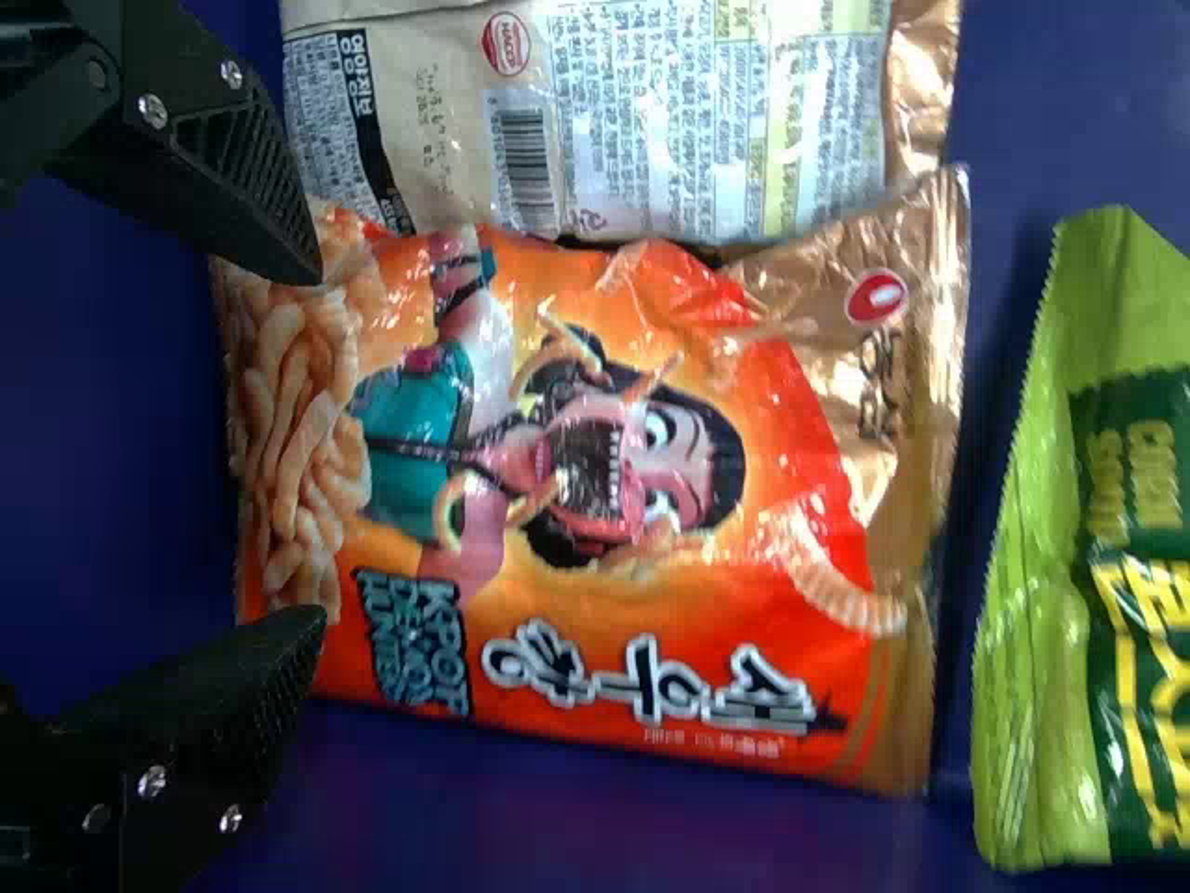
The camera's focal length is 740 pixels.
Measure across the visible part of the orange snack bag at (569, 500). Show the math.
Physical size: about 20.5 cm
Edges: (243, 519), (946, 479)
Size in the image = sqrt((946 - 243)^2 + (519 - 479)^2) = 704 px
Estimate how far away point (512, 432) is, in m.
0.184
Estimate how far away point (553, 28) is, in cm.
18.6
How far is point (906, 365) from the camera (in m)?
0.175
